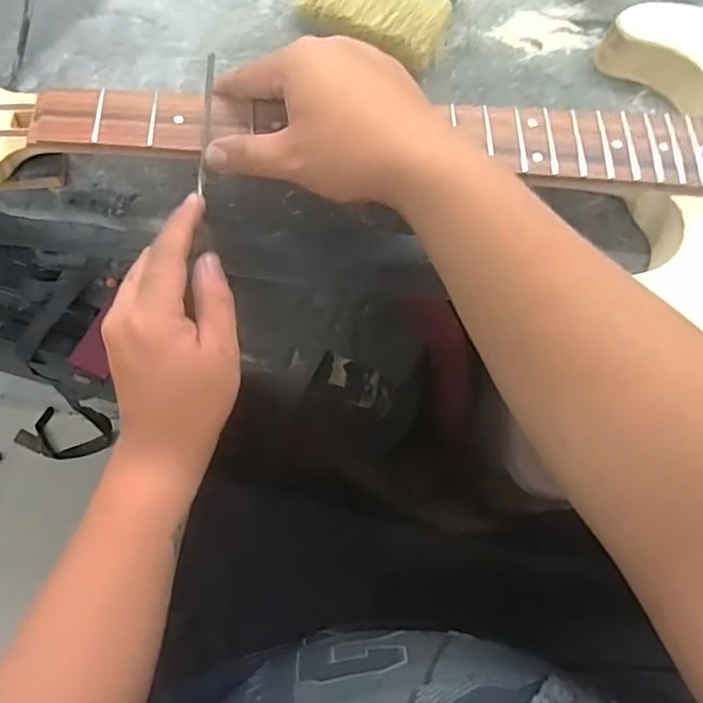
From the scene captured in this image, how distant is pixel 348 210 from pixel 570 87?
0.698 feet

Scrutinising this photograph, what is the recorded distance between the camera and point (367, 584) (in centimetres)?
55.8

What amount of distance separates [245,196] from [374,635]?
31.3 centimetres

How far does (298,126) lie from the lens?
0.322 m

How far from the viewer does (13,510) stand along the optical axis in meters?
0.992

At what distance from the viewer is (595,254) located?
0.320m

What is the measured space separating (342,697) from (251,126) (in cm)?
35.5

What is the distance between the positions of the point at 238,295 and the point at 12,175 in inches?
15.29

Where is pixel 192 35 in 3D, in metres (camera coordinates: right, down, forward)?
(-0.125, -0.246, 0.446)

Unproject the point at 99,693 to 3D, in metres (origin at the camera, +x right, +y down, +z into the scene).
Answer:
(-0.136, 0.183, 0.305)

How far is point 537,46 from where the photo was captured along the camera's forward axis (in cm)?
49.2

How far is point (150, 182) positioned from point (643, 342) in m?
0.311

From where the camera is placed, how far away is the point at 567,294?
0.307m

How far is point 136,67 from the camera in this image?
0.427 metres

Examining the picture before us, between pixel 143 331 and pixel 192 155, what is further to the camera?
pixel 192 155

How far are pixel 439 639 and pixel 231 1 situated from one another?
0.498m

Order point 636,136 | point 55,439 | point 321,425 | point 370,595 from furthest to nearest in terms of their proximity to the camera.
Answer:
point 55,439
point 321,425
point 370,595
point 636,136

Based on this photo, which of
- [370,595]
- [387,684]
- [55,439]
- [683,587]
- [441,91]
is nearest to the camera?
[683,587]

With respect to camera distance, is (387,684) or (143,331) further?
(387,684)

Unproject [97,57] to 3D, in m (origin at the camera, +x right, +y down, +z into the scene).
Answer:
(-0.192, -0.222, 0.423)

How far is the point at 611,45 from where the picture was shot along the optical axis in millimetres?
475

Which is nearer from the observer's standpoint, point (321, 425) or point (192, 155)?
point (192, 155)

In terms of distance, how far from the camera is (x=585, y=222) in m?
0.438
